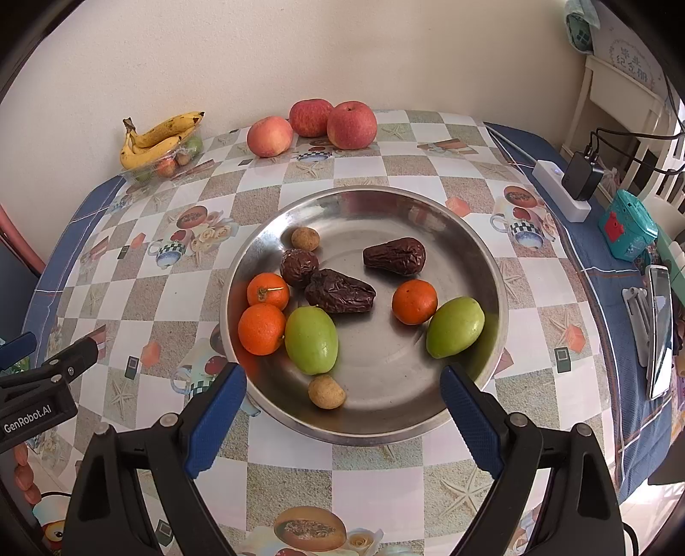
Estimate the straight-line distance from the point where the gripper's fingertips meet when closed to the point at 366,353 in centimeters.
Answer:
7.9

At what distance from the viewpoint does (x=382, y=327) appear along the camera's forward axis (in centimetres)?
21.4

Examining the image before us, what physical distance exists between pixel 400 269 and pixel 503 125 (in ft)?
1.66

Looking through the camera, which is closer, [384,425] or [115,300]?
[384,425]

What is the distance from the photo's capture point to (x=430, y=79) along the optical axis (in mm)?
358

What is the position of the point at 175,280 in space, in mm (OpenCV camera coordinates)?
(-191, -15, 261)

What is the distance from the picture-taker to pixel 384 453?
0.537ft

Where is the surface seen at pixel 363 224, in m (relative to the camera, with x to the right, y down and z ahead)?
(0.023, -0.073, 0.268)

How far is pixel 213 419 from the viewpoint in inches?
2.95

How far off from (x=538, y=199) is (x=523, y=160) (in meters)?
0.14

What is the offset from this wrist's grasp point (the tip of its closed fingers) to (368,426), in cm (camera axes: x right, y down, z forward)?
(1.7, 5.1, 2.7)

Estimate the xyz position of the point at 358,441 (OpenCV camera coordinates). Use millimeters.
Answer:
(11, 91, 144)

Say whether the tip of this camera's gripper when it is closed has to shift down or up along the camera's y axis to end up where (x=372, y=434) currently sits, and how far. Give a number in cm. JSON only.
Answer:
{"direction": "down", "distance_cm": 5.1}

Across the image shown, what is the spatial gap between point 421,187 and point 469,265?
124mm

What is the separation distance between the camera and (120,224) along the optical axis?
338 mm

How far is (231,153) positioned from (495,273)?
1.499 feet

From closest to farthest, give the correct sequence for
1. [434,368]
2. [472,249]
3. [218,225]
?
[434,368], [472,249], [218,225]

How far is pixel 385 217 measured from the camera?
263 mm

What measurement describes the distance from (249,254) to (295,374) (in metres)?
0.12

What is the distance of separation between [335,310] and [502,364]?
0.490 ft

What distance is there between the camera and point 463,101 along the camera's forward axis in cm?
38.5

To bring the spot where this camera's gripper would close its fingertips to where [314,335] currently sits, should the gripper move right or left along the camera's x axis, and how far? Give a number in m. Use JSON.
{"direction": "left", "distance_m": 0.020}

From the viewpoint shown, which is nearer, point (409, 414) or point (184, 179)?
point (409, 414)

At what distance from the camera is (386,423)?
157 millimetres

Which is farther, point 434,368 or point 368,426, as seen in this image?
point 434,368

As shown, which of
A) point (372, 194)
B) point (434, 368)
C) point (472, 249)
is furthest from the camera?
point (372, 194)

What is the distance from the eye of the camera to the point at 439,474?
0.15m
